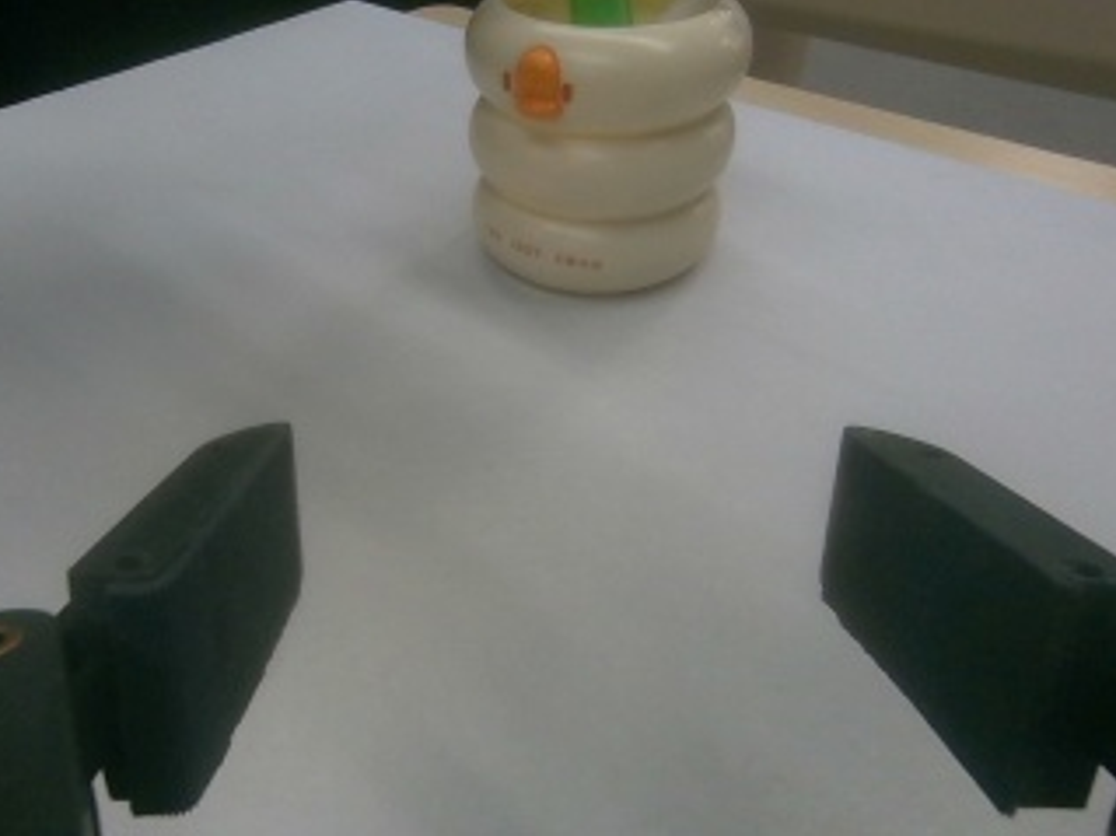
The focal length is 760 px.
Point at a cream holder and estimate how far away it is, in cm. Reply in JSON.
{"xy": [603, 120], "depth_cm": 25.1}
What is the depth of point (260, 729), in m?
0.180
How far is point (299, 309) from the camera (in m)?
0.303
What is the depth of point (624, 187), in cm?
26.7
